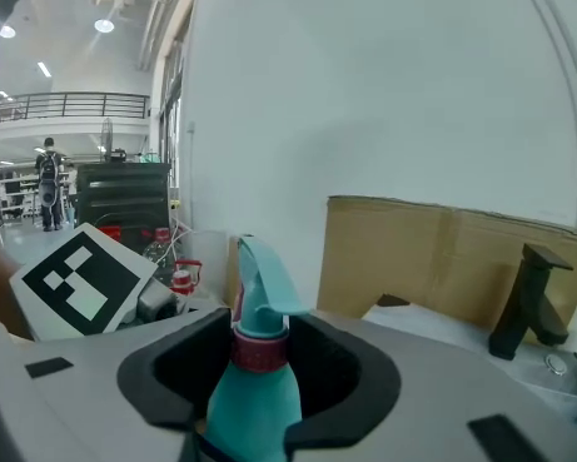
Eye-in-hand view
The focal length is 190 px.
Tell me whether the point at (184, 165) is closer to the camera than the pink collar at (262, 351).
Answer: No.
